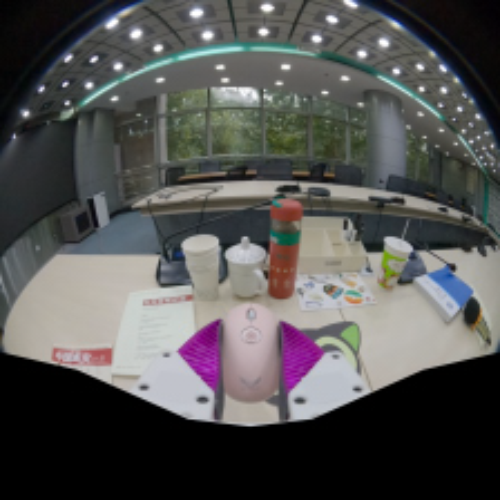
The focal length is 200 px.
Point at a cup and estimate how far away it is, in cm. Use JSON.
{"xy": [202, 253], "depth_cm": 37.8}
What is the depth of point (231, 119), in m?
4.132
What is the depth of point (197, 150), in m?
4.406
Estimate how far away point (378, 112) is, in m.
2.581
